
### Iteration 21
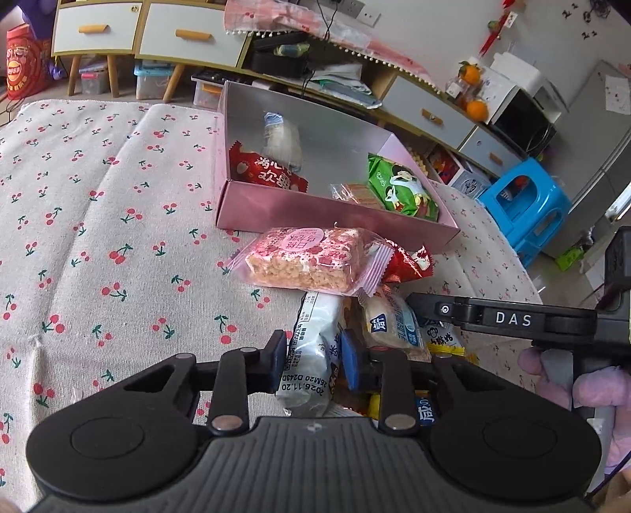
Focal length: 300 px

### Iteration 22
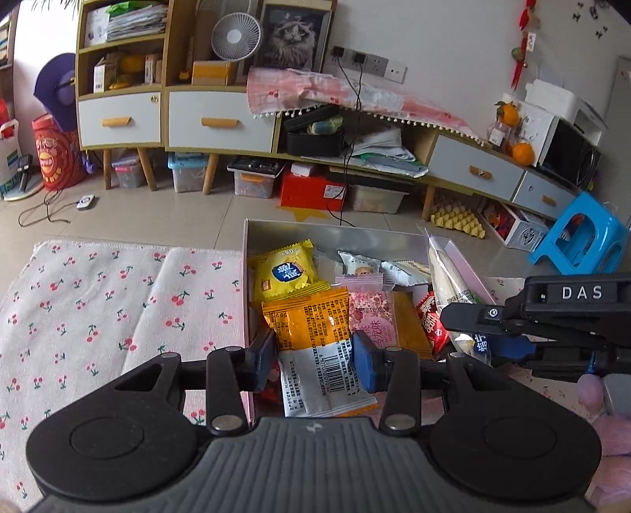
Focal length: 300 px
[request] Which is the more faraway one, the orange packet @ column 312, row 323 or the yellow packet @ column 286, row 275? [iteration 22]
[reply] The yellow packet
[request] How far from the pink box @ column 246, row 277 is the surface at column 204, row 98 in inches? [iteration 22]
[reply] Around 32 in
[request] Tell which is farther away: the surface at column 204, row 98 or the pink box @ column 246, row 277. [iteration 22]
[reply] The surface at column 204, row 98
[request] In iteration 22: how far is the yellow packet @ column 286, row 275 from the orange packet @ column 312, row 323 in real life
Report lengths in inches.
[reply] Around 4 in
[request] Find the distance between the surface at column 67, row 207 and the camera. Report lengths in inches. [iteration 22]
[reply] Around 32 in
